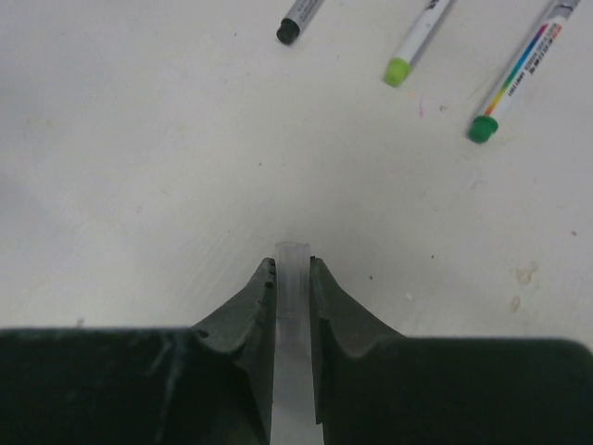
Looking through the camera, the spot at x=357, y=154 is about 6.2 in away.
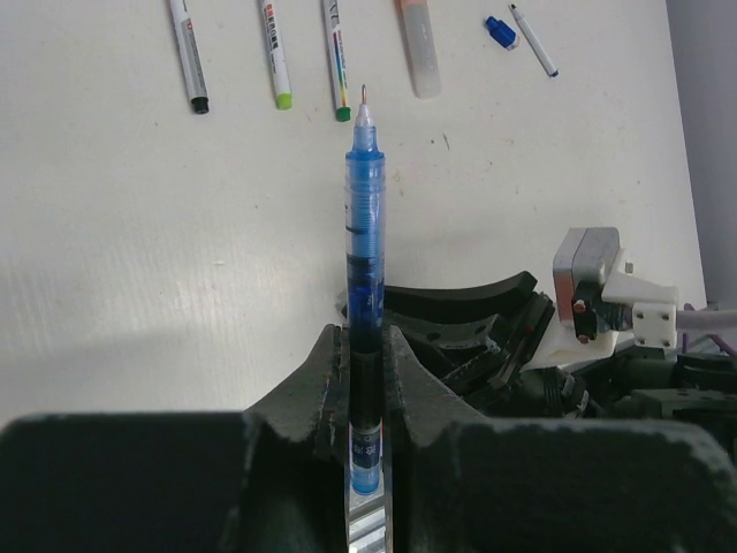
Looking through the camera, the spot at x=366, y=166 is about 4.0 in away.
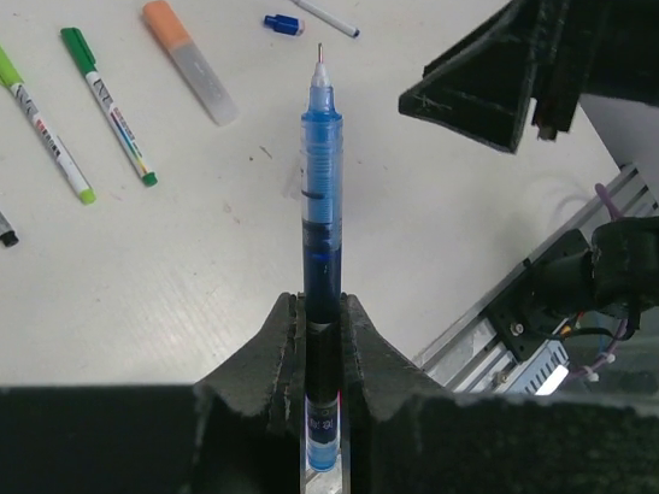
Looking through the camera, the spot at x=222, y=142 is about 16.1 in away.
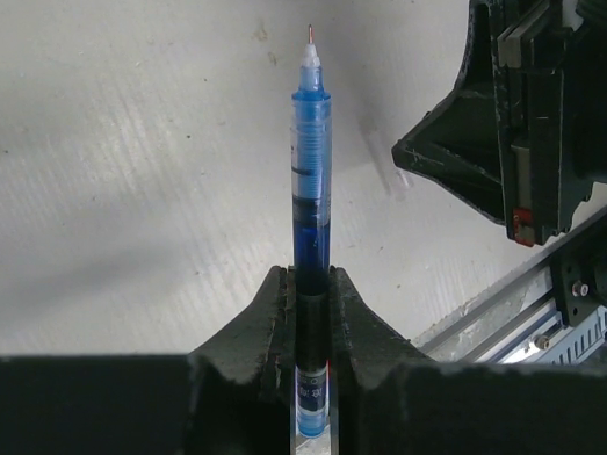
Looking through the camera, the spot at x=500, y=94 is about 5.9 in away.
